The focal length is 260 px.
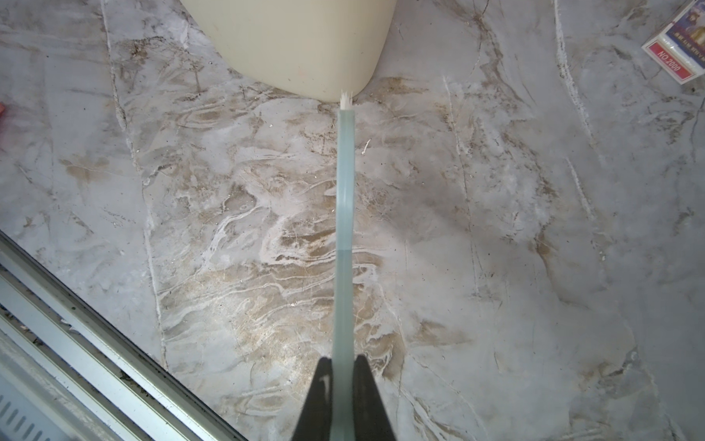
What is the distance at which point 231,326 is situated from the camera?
27.4 centimetres

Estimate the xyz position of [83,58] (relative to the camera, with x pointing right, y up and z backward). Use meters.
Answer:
(-0.321, 0.181, -0.300)

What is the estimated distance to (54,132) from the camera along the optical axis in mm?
291

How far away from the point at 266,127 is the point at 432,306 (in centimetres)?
26.0

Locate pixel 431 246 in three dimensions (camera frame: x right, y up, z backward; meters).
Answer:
(0.084, -0.026, -0.287)

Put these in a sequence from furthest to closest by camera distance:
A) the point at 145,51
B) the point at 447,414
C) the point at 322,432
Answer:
the point at 145,51
the point at 447,414
the point at 322,432

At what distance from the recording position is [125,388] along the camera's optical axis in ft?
0.874

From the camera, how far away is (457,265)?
0.936 ft

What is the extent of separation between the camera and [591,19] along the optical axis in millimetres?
317

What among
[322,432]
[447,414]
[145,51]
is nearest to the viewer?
[322,432]

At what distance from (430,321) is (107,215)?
371 millimetres

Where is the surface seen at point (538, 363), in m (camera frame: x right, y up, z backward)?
(0.189, -0.137, -0.277)

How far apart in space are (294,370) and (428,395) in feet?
0.460

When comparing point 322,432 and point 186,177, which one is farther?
point 186,177

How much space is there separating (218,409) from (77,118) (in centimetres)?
34.8

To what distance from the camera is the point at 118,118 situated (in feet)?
0.965

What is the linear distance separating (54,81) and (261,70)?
0.865ft

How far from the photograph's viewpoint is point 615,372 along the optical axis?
0.913 ft

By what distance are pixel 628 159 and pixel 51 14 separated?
0.690 m

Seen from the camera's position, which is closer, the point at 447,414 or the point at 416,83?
the point at 447,414

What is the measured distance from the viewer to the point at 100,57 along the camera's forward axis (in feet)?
0.986

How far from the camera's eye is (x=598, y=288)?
286 millimetres

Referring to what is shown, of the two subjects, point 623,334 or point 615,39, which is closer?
point 623,334
